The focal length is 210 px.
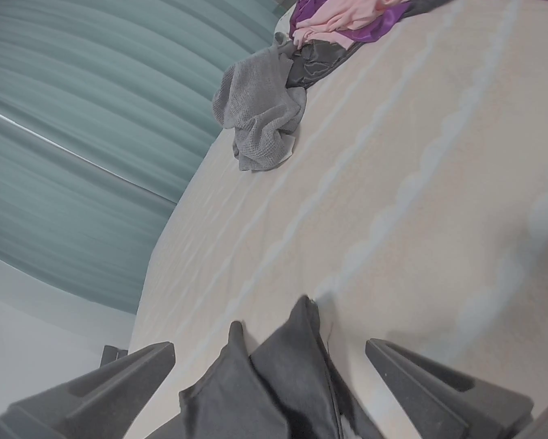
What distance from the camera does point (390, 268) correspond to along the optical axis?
0.365ft

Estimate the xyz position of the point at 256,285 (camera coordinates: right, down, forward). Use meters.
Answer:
(-0.017, 0.067, 0.204)

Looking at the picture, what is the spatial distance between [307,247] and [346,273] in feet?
0.15

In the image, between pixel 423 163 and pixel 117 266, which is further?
pixel 117 266

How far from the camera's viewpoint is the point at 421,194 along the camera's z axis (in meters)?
0.12

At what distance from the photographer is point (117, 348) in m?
1.61

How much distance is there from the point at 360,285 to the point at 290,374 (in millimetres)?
72

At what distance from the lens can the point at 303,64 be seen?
329 mm

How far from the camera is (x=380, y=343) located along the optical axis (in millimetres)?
76

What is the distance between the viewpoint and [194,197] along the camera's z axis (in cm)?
77.7

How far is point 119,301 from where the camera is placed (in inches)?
79.46

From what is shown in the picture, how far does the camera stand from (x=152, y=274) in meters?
0.91

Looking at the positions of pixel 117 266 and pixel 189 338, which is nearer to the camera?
pixel 189 338

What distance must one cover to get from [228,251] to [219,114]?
0.23 meters

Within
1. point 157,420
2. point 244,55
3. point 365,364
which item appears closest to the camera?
point 365,364

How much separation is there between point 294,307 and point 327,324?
2.7 centimetres

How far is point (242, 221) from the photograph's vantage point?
0.30 metres

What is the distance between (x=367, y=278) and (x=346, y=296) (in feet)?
0.06

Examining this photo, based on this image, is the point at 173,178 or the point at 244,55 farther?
the point at 173,178

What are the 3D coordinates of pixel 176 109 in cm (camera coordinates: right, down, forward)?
(-65.0, -76.0, 127.5)

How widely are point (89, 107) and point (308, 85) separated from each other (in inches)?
62.25

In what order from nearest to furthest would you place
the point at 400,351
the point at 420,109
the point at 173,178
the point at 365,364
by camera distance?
the point at 400,351, the point at 365,364, the point at 420,109, the point at 173,178

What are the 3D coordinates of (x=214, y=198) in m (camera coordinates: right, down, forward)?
(-0.147, -0.054, 0.507)
